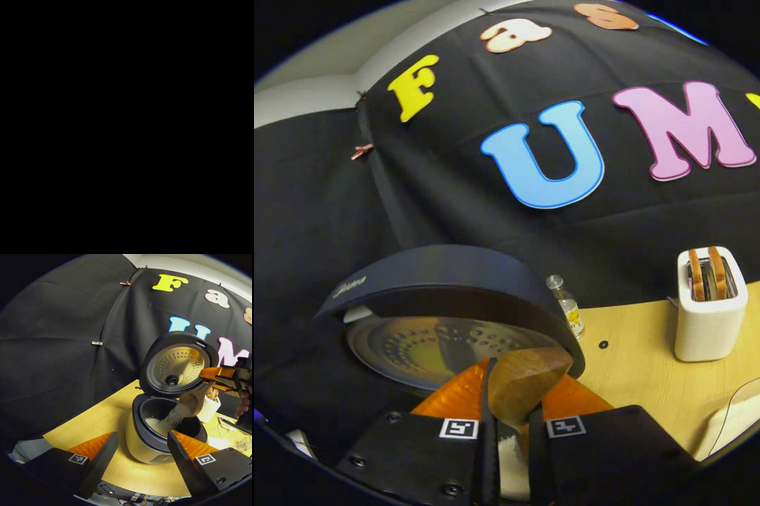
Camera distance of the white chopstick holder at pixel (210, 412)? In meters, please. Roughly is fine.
0.44 m
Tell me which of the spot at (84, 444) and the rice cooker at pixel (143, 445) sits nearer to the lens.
the spot at (84, 444)
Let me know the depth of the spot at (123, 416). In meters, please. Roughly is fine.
0.44 m
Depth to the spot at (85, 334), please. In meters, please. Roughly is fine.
0.71 m
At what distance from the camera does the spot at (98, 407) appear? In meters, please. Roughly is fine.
0.46 m
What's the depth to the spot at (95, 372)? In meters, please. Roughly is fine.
0.94 m
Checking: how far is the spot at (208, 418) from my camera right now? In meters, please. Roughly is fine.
0.45 m
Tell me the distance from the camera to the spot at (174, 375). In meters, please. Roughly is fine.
0.33 m
